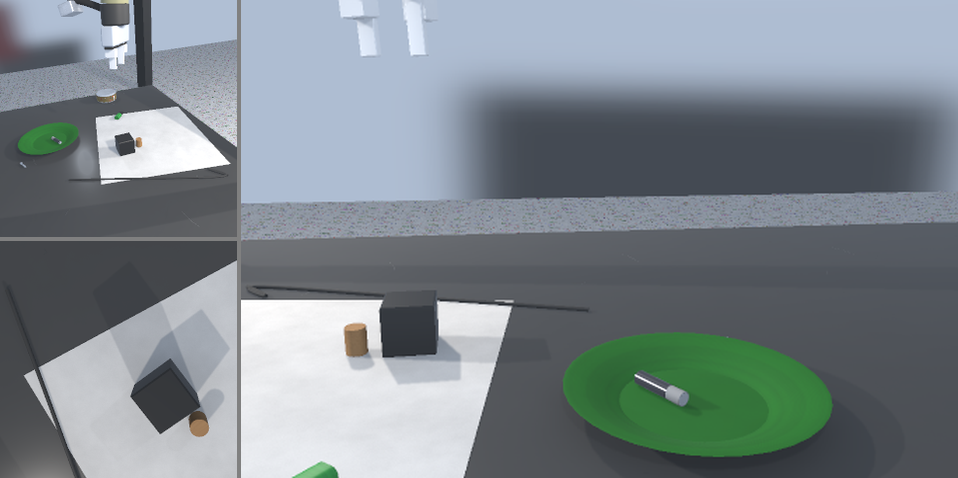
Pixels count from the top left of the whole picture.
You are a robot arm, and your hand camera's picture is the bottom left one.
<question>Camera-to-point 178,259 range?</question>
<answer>around 33 cm</answer>
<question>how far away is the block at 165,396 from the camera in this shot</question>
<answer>around 31 cm</answer>
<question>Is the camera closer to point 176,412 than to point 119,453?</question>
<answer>yes</answer>
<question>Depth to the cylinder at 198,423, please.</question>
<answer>around 33 cm</answer>
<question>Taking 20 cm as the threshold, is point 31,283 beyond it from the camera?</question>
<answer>yes</answer>
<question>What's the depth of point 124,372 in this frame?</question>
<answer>around 36 cm</answer>
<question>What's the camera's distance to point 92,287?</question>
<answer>around 35 cm</answer>
